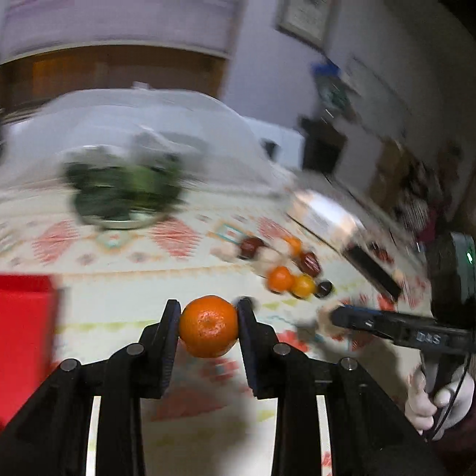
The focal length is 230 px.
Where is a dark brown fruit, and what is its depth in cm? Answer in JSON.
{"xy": [250, 243], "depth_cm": 31.1}
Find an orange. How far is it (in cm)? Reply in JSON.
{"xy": [208, 324], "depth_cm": 10.4}
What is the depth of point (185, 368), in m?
0.19
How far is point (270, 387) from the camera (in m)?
0.07
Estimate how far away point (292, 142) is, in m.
0.97
